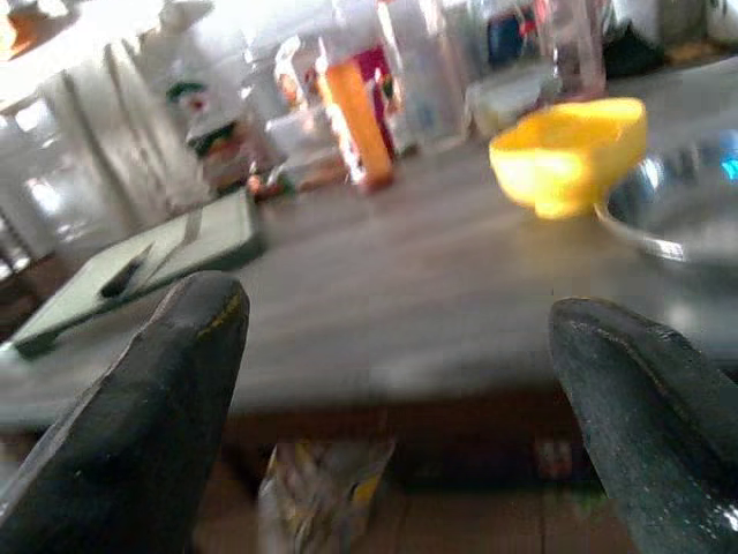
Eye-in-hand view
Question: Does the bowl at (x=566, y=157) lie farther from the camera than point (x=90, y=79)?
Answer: no

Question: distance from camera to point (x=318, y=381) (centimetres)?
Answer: roughly 26.5 cm

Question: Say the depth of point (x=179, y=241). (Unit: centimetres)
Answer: roughly 62.1 cm

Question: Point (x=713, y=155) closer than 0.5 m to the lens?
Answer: yes

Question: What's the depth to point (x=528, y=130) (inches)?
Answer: roughly 15.1 in

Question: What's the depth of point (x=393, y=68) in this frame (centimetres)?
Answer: roughly 62.0 cm

